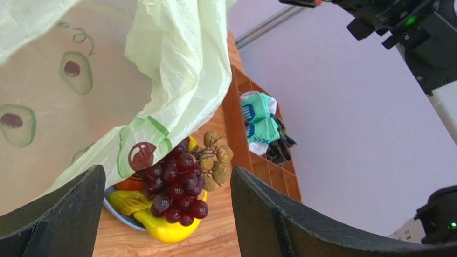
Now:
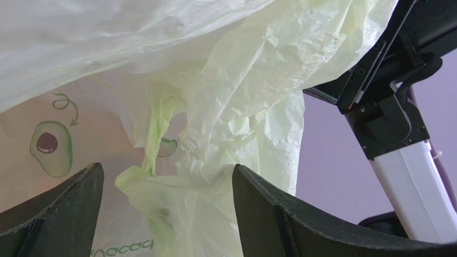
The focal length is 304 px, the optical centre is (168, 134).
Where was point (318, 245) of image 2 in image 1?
on the gripper
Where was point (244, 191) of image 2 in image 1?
on the gripper
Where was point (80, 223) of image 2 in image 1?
on the gripper
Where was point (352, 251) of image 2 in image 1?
on the gripper
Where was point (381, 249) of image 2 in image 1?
on the gripper
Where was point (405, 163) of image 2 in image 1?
out of view
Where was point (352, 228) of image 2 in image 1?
on the gripper
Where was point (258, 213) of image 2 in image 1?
on the gripper
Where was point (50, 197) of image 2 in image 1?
on the gripper
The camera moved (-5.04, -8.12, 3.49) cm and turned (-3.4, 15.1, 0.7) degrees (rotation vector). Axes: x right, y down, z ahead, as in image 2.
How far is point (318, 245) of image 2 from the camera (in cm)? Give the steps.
Match in image 1: it moves with the camera, so can't triangulate
Depth: about 6.6 cm
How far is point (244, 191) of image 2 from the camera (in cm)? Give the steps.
Match in image 1: it moves with the camera, so can't triangulate
Depth: about 12.7 cm
